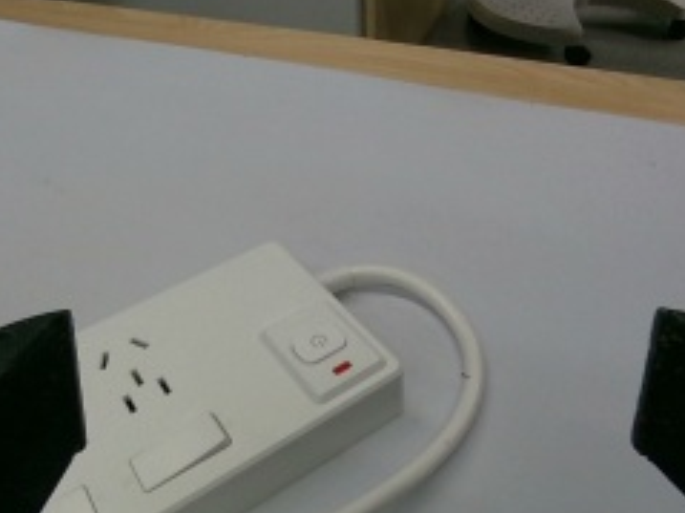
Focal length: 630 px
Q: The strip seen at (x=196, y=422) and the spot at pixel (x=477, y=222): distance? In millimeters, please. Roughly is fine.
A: about 167 mm
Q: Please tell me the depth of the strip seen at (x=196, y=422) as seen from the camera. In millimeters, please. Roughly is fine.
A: about 190 mm
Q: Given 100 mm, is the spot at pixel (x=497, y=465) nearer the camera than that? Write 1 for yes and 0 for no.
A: 0
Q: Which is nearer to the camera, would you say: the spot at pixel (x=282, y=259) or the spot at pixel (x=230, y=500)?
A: the spot at pixel (x=230, y=500)
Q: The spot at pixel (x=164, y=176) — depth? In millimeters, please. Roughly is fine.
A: about 338 mm
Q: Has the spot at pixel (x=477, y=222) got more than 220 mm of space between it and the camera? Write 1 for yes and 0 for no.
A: 1
